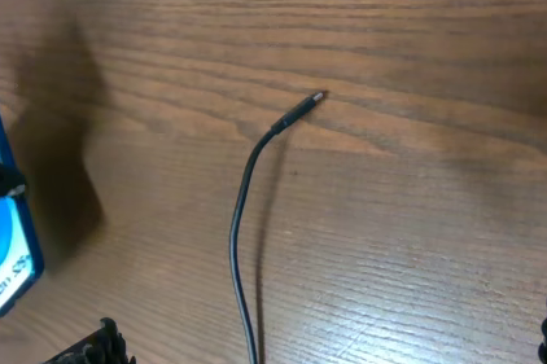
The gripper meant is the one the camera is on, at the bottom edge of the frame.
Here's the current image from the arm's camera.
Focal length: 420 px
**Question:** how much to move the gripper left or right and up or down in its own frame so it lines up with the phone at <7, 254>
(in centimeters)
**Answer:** Move the gripper 21.1 cm left and 7.9 cm down.

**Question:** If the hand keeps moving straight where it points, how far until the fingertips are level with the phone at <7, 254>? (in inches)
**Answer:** About 6.5 in along the axis.

